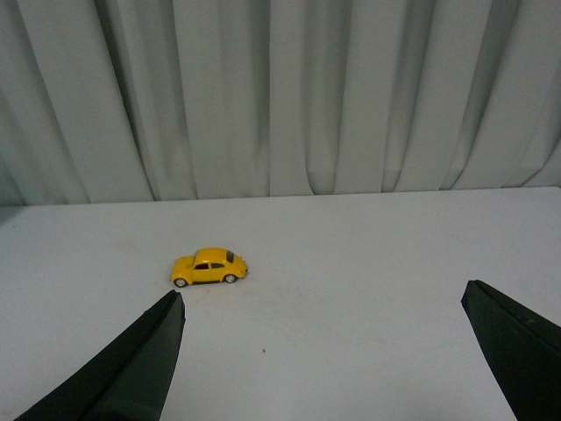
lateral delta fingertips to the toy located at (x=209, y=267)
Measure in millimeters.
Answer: 103 to the left
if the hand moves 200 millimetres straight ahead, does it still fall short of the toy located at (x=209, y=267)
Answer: yes
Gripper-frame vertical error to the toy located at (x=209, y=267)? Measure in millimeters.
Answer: 219 down
